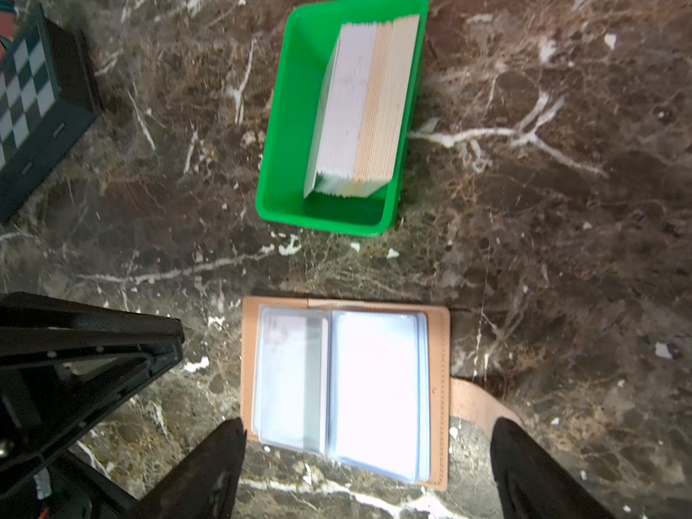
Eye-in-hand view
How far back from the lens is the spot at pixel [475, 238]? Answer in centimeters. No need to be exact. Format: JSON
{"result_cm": 18}
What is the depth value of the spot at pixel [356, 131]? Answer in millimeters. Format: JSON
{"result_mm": 169}
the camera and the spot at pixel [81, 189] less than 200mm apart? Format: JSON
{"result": false}
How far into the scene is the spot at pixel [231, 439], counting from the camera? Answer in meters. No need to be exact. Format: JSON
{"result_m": 0.08}
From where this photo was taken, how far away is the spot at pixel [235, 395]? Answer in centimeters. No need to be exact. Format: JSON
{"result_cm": 25}
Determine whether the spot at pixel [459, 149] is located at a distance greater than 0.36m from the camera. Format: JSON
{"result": false}
